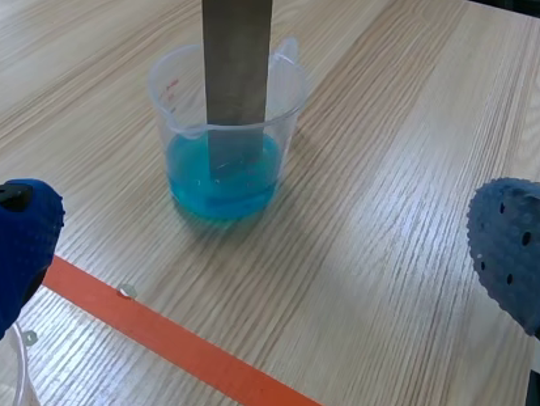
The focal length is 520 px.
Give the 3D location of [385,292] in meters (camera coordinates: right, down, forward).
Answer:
(0.067, 0.053, 0.314)

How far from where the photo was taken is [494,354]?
29.2 centimetres

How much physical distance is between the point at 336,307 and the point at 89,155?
0.210 metres

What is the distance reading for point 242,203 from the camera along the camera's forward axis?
33.0cm

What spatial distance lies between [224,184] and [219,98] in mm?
58

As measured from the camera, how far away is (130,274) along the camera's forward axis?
0.304m

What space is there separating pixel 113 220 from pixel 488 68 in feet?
1.258

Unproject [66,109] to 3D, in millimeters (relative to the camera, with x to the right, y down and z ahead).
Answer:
(-169, -78, 409)

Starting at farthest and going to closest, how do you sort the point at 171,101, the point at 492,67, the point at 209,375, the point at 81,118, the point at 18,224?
the point at 492,67 > the point at 81,118 > the point at 171,101 > the point at 209,375 > the point at 18,224

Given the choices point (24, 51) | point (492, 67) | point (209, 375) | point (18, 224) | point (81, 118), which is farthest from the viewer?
point (492, 67)

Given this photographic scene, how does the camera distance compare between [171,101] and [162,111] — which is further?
[171,101]

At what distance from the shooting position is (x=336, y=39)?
0.522 m

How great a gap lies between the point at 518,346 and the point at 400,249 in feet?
0.273

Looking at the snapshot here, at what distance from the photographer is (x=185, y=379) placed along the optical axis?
265 millimetres

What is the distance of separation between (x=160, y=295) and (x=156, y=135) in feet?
0.483

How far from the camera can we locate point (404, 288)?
316 millimetres

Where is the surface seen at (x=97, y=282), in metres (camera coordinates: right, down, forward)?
(-0.102, 0.047, 0.298)

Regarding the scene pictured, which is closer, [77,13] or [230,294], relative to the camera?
[230,294]

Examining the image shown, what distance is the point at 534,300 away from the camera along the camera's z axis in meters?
0.096

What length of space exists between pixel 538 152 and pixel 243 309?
0.276 m

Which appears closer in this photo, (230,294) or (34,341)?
(34,341)

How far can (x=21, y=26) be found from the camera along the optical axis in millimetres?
498

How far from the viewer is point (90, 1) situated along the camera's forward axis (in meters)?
0.545
